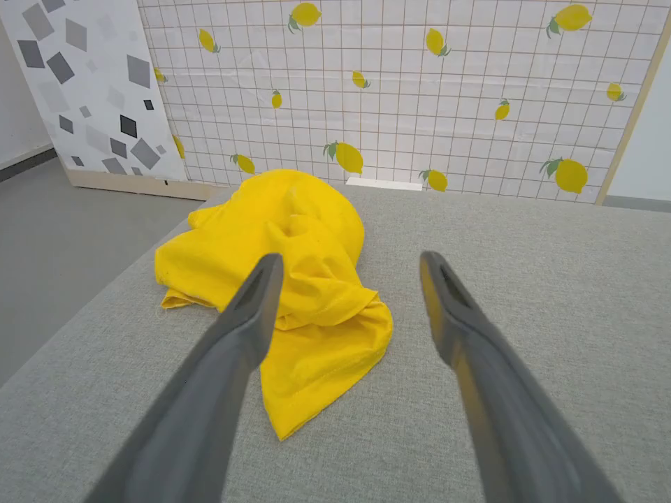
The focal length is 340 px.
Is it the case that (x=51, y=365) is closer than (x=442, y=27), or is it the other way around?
(x=51, y=365)

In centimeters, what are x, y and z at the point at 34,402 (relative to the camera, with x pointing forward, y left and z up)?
(24.4, 22.0, -11.1)

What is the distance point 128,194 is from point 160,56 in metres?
0.593

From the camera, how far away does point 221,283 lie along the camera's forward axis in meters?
0.274

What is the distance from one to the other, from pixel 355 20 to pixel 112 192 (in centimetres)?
113.6

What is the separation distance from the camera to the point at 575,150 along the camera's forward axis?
0.823 metres

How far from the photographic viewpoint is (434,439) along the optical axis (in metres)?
0.202

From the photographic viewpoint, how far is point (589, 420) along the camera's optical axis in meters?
0.203

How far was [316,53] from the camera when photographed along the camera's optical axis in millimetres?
831

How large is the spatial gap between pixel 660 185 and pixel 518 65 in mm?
663

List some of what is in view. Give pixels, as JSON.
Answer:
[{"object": "garment", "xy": [291, 279]}]

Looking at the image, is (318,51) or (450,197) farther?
(318,51)

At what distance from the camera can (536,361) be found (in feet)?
0.769

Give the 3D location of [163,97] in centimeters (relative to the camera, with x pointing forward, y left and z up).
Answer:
(100.0, 51.5, 46.5)

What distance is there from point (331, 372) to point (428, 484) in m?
0.082

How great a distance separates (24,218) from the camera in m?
1.230

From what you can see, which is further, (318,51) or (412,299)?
(318,51)

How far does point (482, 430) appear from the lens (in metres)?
0.065
